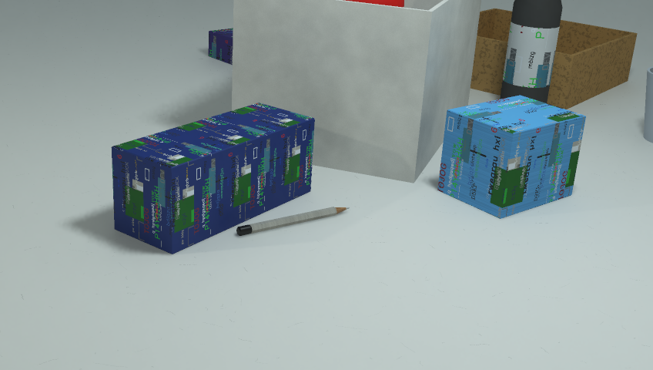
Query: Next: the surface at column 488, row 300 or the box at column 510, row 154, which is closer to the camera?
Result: surface at column 488, row 300
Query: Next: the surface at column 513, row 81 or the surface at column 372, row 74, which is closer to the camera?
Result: surface at column 372, row 74
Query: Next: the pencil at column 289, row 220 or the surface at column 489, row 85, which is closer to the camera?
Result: pencil at column 289, row 220
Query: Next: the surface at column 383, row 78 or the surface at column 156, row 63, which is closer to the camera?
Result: surface at column 383, row 78
